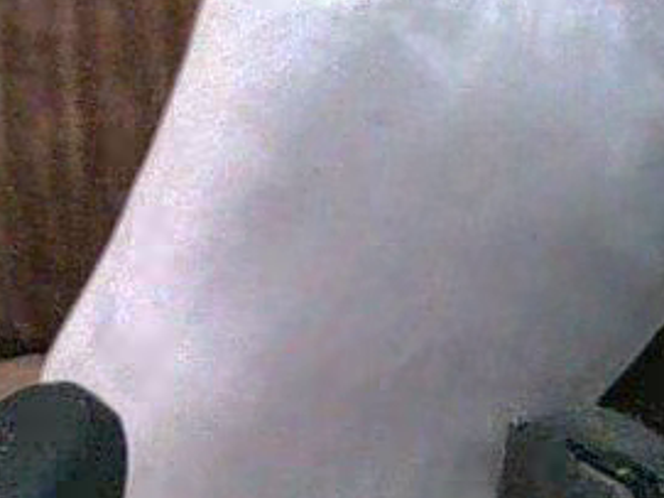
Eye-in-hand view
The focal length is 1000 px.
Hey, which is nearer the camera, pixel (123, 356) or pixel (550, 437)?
pixel (550, 437)

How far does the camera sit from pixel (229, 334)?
about 447 millimeters

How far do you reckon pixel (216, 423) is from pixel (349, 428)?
about 61 millimeters

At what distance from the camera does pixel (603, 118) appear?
about 405 millimeters

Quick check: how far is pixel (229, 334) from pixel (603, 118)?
about 179 millimeters

